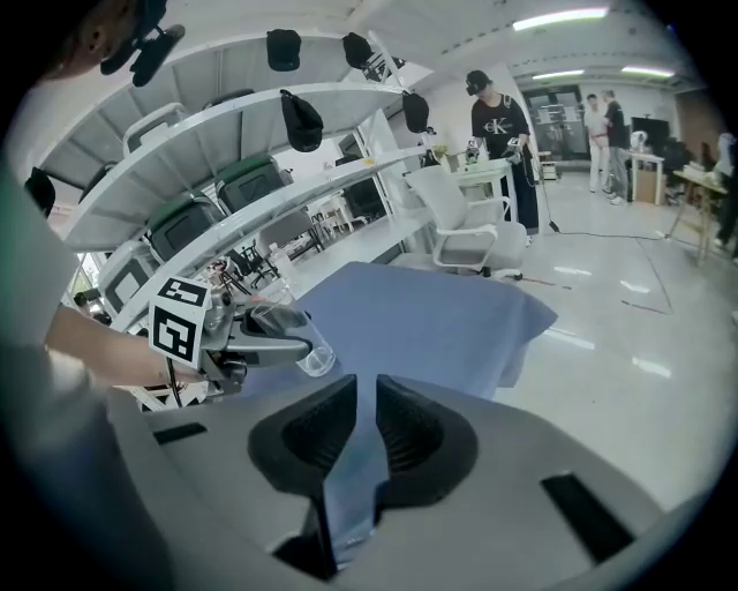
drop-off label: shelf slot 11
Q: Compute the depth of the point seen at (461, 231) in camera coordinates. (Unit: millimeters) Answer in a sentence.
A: The point seen at (461, 231) sits 741 millimetres from the camera.
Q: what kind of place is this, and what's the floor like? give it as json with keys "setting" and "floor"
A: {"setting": "indoor lab or workshop", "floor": "shiny and pale"}
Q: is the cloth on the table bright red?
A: no, it's blue
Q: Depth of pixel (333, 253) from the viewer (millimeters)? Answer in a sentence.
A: From the viewpoint of this photo, pixel (333, 253) is 1051 millimetres away.
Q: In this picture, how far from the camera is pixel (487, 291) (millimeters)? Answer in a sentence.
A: Seen from the camera, pixel (487, 291) lies at a depth of 297 millimetres.
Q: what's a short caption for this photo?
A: grippers at work in a busy lab
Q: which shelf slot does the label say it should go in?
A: it should go in shelf slot 11.
